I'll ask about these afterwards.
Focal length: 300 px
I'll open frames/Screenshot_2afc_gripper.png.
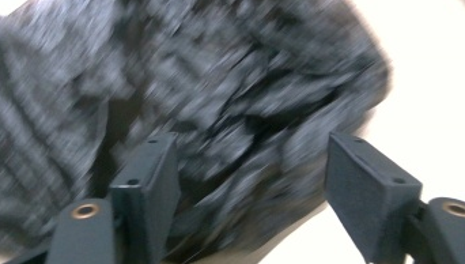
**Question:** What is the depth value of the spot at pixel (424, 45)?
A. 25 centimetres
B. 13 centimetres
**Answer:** A.

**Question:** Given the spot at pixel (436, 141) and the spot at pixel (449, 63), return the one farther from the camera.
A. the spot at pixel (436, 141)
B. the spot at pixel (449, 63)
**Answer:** B.

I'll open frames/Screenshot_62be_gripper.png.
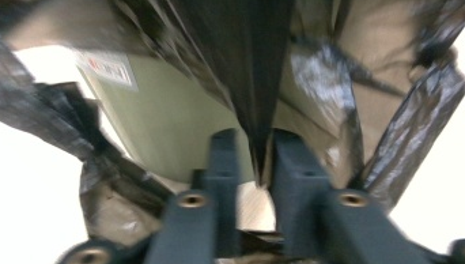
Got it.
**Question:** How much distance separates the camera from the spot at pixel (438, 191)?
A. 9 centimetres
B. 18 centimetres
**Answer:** B.

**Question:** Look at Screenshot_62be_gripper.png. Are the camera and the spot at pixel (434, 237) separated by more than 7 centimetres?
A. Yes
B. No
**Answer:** A.

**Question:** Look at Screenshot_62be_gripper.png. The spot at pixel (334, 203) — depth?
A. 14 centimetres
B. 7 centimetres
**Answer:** B.

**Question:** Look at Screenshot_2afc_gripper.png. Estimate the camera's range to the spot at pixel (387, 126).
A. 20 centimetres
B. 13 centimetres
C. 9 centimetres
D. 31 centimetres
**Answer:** A.

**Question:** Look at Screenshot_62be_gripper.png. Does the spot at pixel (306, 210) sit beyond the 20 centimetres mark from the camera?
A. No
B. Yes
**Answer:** A.

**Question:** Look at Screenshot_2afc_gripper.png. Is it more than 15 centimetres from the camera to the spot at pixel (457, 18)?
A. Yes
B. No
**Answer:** A.

